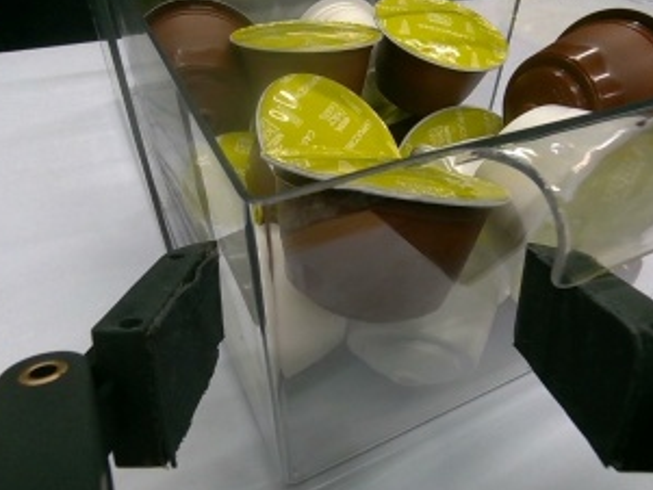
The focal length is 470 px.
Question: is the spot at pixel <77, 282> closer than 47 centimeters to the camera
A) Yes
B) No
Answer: A

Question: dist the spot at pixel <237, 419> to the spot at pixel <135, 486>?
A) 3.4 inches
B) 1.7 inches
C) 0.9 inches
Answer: B

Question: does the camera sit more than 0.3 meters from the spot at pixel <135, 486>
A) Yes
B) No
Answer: B

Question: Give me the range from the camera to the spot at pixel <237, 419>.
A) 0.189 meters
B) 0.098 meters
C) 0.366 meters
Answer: A

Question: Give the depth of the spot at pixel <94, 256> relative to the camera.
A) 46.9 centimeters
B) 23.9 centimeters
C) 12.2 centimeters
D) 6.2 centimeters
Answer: B

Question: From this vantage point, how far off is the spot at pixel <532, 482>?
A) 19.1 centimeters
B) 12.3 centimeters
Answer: A

